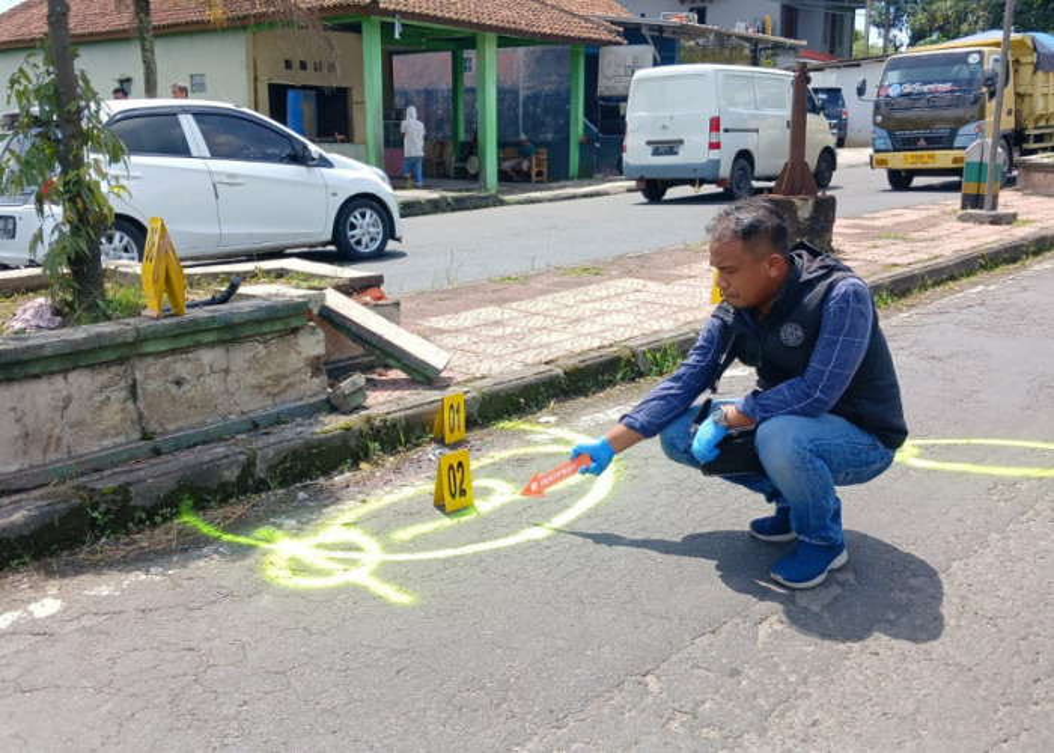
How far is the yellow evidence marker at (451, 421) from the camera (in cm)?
522.7
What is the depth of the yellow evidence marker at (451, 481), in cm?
435.5
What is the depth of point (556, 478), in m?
3.879
